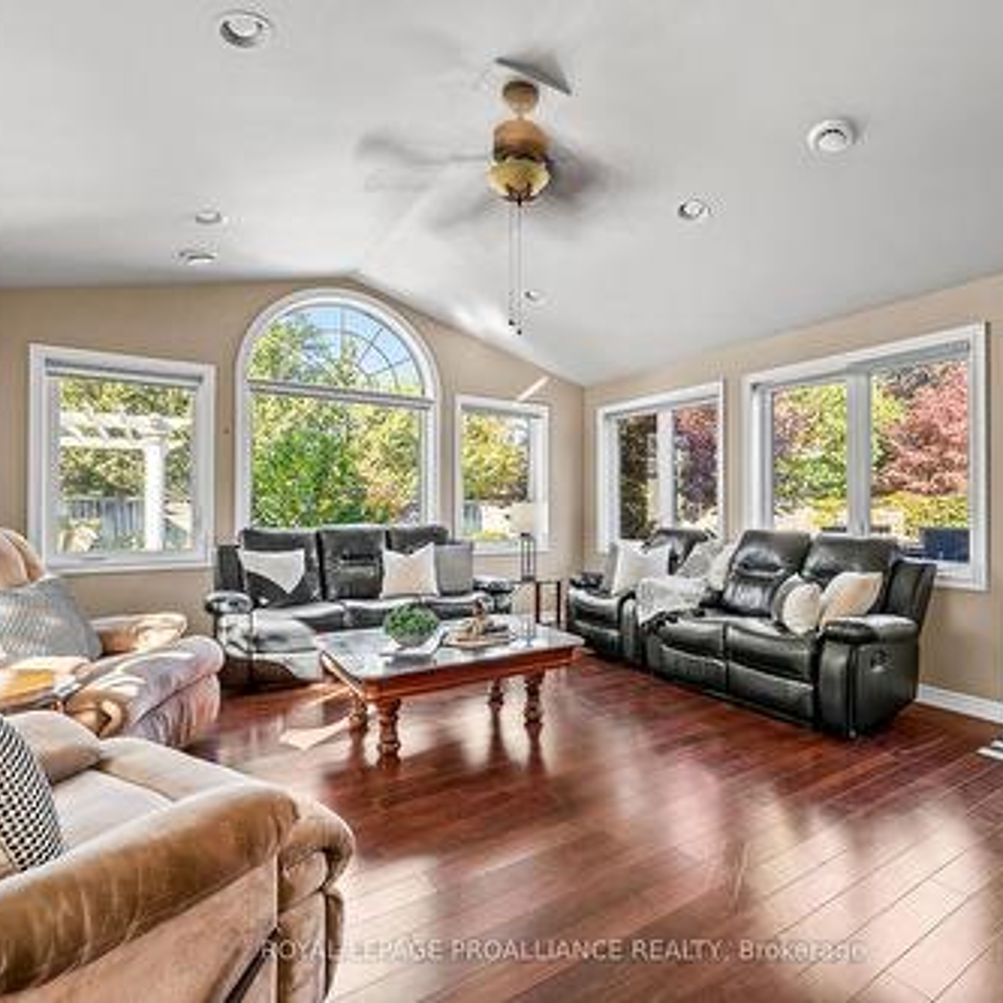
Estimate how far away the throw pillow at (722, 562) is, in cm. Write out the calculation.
Edge pixels: (730, 540), (713, 591)
Real size ≈ 37.5 cm
Apparent size = √((730 - 713)² + (591 - 540)²) = 54 px
Focal length ≈ 690 px
Distance = focal length · real size / apparent size = 690 · 37.5 / 54 = 479.2 cm
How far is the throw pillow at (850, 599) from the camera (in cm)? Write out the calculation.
Edge pixels: (820, 602), (883, 585)
Real size ≈ 35.0 cm
Apparent size = √((883 - 820)² + (602 - 585)²) = 65 px
Distance = focal length · real size / apparent size = 690 · 35.0 / 65 = 371.5 cm
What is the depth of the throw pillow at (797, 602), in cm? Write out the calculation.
Edge pixels: (797, 577), (797, 634)
Real size ≈ 30.7 cm
Apparent size = 634 - 577 = 57 px
Distance = focal length · real size / apparent size = 690 · 30.7 / 57 = 371.6 cm
